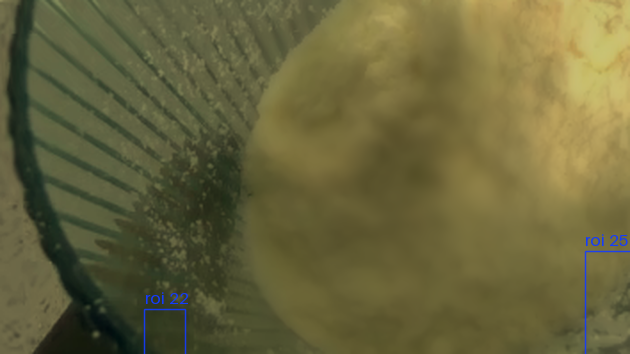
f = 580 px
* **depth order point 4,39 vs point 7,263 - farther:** Point 4,39
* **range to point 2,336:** 27.1 cm
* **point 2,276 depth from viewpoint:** 28.2 cm
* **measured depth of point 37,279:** 27.7 cm
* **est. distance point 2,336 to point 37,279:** 2.9 cm
